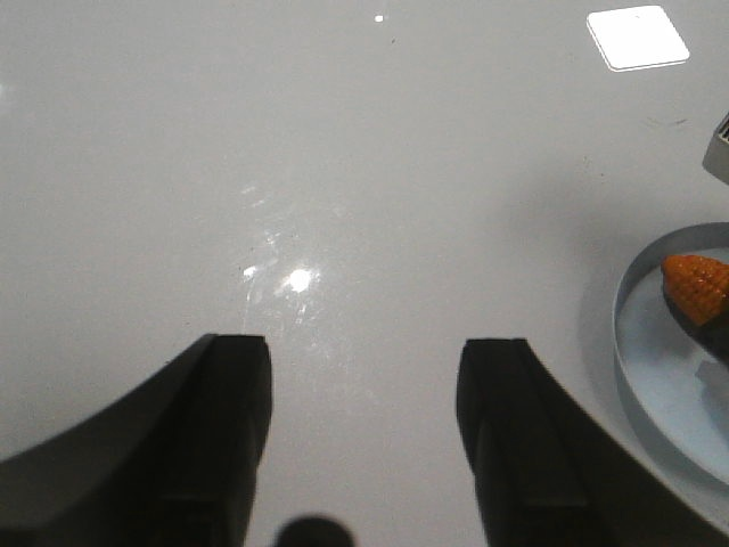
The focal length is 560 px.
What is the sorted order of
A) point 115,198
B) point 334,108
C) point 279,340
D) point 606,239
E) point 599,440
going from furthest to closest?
point 334,108
point 115,198
point 606,239
point 279,340
point 599,440

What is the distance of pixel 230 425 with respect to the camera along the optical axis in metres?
0.09

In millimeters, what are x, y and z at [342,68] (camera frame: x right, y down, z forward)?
(-22, -167, 523)

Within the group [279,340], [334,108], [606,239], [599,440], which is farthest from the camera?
[334,108]

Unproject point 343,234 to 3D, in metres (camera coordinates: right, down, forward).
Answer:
(-0.017, -0.011, 0.426)

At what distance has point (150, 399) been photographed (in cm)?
8.8

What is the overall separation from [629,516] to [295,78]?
19.66 inches

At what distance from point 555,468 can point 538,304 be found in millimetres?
323

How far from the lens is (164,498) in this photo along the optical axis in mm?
77

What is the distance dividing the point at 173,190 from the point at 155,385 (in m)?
0.39

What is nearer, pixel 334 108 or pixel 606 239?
pixel 606 239

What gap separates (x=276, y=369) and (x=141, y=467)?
0.30 metres

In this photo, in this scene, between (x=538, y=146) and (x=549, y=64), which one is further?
(x=549, y=64)

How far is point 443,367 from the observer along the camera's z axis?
367 mm

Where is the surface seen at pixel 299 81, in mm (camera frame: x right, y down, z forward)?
(-61, -154, 517)

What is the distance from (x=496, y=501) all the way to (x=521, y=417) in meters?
0.01

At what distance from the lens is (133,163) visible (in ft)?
1.55

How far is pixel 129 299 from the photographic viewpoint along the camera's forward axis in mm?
406

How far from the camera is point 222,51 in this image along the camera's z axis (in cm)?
54.4

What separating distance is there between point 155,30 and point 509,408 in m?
0.58

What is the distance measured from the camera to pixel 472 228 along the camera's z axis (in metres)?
0.42

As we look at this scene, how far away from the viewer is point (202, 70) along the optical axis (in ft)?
1.74
